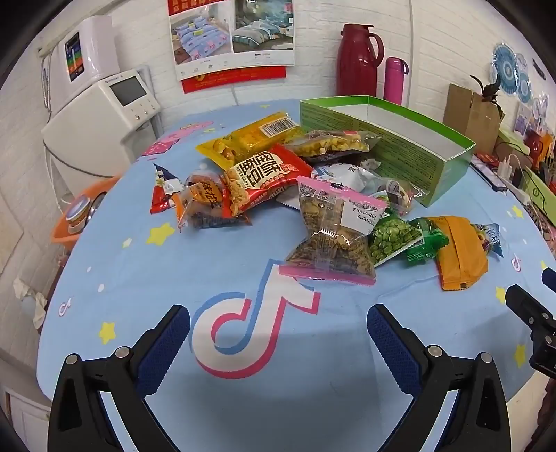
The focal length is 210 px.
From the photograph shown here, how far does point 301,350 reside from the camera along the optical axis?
13.8 cm

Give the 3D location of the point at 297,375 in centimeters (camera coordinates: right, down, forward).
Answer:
(1.3, 8.9, 12.6)

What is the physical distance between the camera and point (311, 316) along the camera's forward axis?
15.4 centimetres

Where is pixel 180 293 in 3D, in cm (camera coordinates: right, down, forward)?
(-8.9, 4.4, 17.5)

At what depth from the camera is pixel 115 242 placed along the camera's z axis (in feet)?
0.747

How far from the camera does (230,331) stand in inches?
5.96

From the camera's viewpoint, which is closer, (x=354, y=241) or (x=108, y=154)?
(x=354, y=241)

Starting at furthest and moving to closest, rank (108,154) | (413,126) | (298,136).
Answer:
(108,154)
(413,126)
(298,136)

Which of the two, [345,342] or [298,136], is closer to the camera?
[345,342]

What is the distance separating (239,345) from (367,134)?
266mm

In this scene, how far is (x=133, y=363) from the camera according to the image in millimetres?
56

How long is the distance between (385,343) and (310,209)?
10.6 centimetres

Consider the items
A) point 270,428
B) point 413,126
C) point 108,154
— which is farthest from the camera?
point 108,154

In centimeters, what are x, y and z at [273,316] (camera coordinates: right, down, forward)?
(-0.4, 5.5, 15.7)

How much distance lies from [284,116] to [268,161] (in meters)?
0.103

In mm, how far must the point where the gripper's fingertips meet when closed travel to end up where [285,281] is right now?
46

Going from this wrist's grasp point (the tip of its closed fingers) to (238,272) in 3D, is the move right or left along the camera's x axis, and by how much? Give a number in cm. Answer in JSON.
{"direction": "left", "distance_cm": 3.5}

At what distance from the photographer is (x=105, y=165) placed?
511 mm

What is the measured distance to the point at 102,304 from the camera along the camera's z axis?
16.9cm

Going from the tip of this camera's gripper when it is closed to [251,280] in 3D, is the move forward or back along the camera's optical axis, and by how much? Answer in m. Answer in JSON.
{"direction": "forward", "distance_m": 0.049}

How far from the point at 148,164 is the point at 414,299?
0.504 meters

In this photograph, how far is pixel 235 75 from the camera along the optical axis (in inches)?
21.12

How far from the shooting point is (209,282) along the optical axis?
181 millimetres

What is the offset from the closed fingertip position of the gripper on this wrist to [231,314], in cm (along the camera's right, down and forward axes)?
(-3.7, 2.0, 3.0)

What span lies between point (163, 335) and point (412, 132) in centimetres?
51.1

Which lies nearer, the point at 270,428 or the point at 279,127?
the point at 270,428

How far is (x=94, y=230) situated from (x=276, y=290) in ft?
1.036
